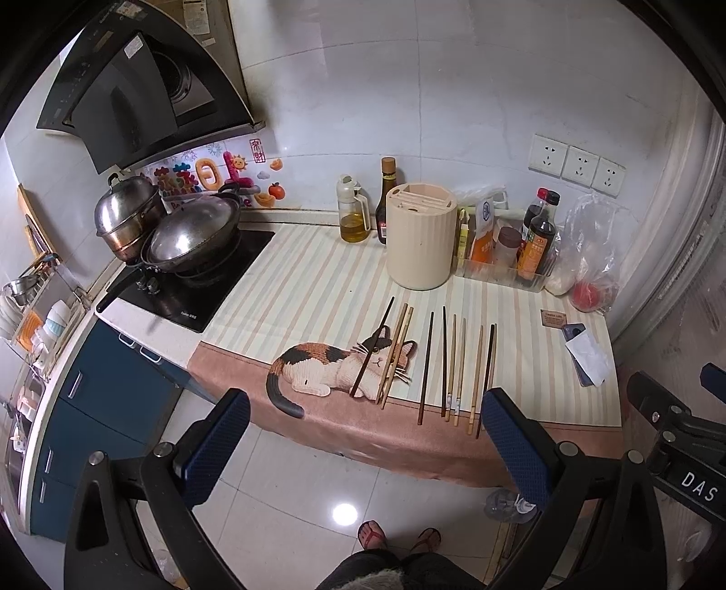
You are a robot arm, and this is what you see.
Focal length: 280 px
- more distant: point column 549, row 160 or point column 200, row 413: Point column 200, row 413.
- lens-to-printed cat at pixel column 336, row 367 distance: 543 millimeters.
- extra depth of the striped cloth at pixel column 308, row 290 over the beige slotted holder at pixel column 421, row 243: 136 millimeters.
- extra depth of point column 438, row 499 over point column 447, row 392: 485 millimeters.
- point column 507, row 439 compared to point column 198, row 333, nearer: Point column 507, row 439.
- true distance the printed cat at pixel column 336, row 367 to the striped cloth at pixel column 308, row 290: 227 millimeters.
- measured depth of point column 417, row 89: 464 millimeters.
- estimated 3D distance, point column 198, row 333 to the beige slotted holder at pixel column 421, row 243: 581 millimeters.
